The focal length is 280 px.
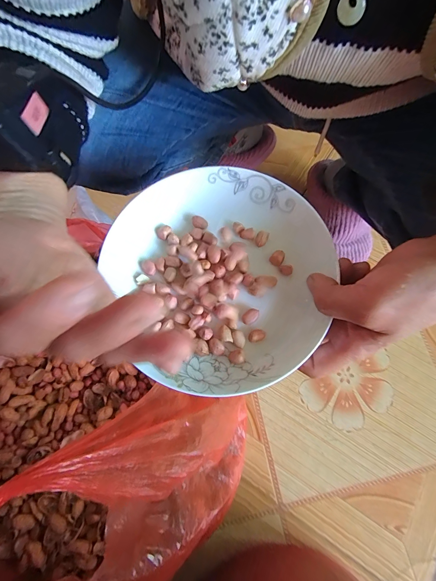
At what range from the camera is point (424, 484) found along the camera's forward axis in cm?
46.3

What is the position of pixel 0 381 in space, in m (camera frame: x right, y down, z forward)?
(-0.274, 0.115, 0.348)

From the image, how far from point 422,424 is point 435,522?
0.14 metres

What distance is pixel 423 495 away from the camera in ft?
1.50

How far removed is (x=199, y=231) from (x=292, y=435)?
16.43 inches

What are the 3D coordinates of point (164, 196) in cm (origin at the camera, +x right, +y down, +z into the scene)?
(-4.6, -8.3, 24.2)

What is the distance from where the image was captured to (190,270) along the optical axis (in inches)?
9.12

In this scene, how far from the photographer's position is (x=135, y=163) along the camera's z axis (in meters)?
0.34

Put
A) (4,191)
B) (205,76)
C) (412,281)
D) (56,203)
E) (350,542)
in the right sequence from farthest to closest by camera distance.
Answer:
(350,542) > (205,76) > (56,203) > (4,191) > (412,281)

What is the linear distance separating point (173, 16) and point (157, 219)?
0.14 metres

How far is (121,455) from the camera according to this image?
6.64 inches

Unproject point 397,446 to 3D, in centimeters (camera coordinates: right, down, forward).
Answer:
(31.0, 27.1, 47.9)

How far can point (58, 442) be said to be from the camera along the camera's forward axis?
358mm

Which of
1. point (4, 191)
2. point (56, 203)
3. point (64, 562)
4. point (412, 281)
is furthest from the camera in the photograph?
point (64, 562)

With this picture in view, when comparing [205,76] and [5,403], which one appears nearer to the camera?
[205,76]

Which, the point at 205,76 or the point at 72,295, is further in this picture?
the point at 205,76

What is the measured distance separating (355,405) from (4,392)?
548 millimetres

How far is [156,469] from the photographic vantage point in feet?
0.61

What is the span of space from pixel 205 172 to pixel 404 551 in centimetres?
61.9

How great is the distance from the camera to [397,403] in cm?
50.6

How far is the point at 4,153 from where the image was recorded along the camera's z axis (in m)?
0.16

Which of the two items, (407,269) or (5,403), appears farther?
(5,403)

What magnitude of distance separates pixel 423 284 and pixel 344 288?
4.2 cm
